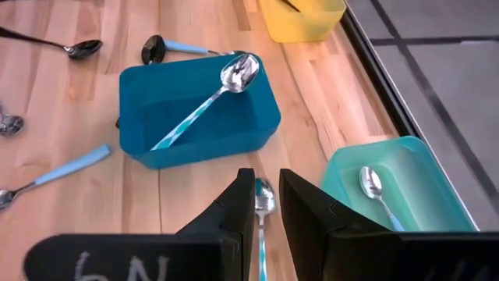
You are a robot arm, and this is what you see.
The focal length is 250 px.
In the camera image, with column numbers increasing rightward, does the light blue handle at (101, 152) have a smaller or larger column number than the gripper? Smaller.
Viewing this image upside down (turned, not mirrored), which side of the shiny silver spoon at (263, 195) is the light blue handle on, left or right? Right.
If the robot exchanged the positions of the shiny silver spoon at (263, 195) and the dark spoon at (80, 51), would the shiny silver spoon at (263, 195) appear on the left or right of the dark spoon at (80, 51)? Left.
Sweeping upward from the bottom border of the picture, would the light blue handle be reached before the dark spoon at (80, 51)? Yes.
